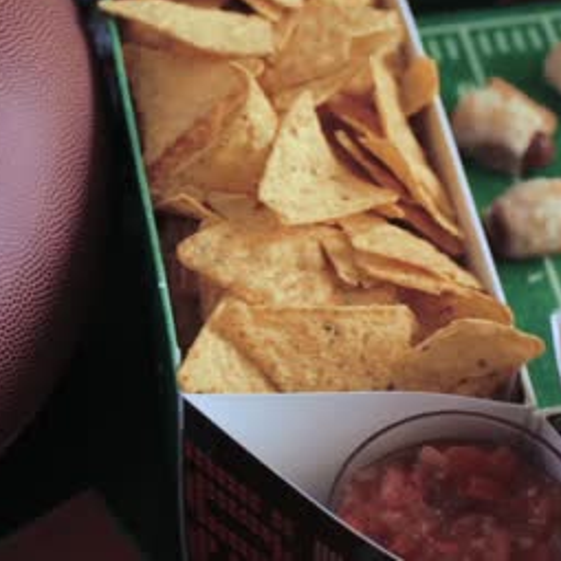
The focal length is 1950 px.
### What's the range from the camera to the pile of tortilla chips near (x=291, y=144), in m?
0.735 meters

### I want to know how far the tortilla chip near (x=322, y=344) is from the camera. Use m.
0.695 meters

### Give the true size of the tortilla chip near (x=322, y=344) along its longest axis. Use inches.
2.6 inches

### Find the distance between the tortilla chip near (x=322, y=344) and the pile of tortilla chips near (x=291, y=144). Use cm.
8.3 centimeters

